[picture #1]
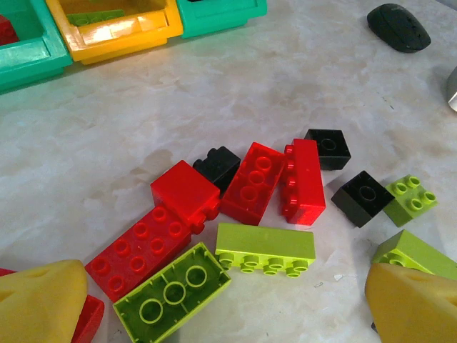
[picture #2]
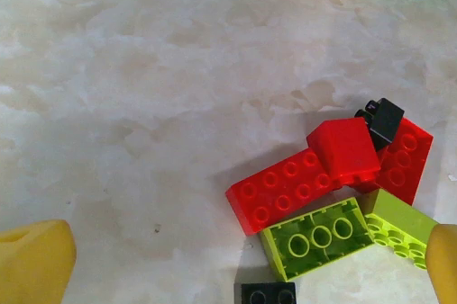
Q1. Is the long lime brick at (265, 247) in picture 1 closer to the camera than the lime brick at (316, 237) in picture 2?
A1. yes

